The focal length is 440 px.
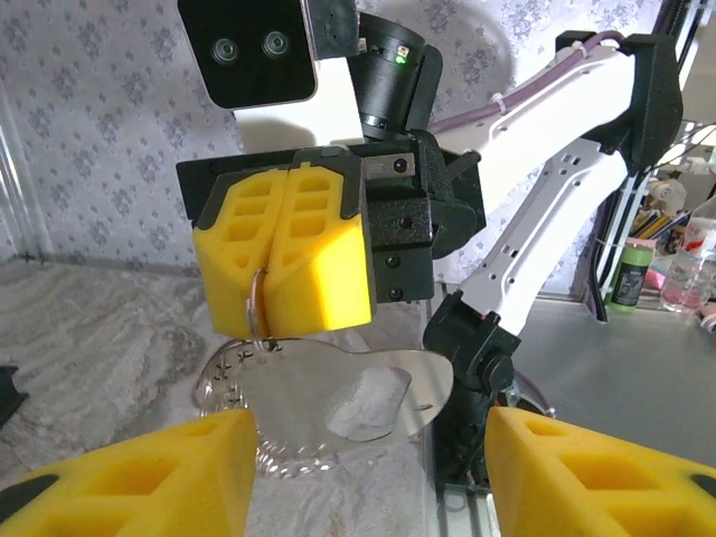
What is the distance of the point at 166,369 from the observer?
547 millimetres

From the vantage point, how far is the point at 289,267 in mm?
114

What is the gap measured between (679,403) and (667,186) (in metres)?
0.681

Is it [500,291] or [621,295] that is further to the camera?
[621,295]

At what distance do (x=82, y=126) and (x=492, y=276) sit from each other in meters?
0.709

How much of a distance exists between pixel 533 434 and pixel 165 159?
2.583 ft

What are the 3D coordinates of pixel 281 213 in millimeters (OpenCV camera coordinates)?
(-25, -17, 134)

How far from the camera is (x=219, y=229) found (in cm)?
13.0

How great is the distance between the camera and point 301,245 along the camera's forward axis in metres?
0.120

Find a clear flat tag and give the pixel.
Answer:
(358, 403)

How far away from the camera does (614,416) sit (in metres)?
0.526

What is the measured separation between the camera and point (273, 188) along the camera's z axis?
146mm

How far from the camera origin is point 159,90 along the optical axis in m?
0.688

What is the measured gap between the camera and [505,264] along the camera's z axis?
420 millimetres

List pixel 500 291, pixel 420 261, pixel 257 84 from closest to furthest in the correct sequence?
pixel 257 84, pixel 420 261, pixel 500 291

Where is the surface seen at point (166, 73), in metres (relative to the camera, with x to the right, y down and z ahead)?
(-0.306, -0.304, 0.676)

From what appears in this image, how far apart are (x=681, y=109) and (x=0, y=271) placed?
3.193 feet

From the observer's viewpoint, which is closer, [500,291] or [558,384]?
[500,291]
